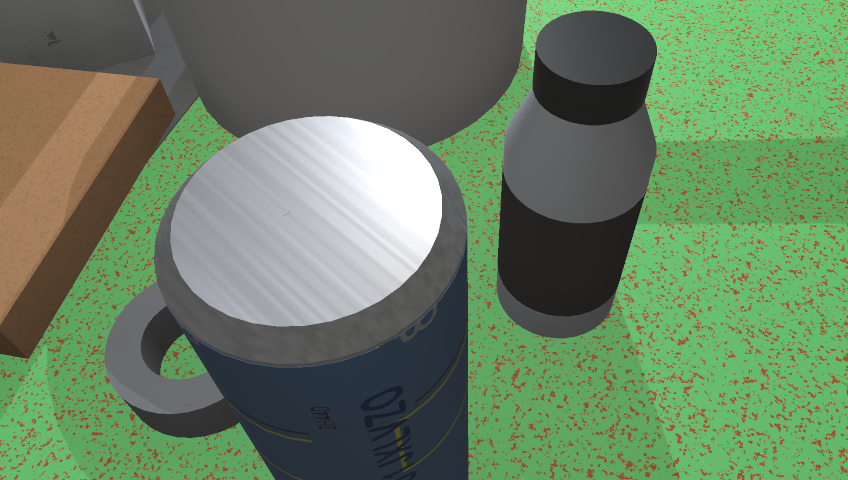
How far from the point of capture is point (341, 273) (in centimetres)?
11.0

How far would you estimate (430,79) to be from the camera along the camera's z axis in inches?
11.18

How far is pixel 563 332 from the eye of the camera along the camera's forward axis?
24.9cm

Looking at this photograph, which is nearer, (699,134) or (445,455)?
(445,455)

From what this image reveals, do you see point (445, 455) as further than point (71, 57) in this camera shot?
No

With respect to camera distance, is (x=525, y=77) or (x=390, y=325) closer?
(x=390, y=325)

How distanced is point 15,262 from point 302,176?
0.184 meters

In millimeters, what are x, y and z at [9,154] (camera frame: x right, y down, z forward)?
(-169, -35, 290)

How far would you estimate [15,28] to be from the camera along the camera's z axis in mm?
328

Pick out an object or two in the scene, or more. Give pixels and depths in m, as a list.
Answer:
- can (328, 297): 0.107 m

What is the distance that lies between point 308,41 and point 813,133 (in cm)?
21.7

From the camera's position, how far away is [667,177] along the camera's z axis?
29.6 centimetres

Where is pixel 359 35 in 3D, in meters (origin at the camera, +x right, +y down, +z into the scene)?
(-0.023, -0.074, 0.257)

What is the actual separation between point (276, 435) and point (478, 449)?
0.371ft

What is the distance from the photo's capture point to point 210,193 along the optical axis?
0.121 meters

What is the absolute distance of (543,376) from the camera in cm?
24.4

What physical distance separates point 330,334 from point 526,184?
10.8cm

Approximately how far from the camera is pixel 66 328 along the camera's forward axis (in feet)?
0.871
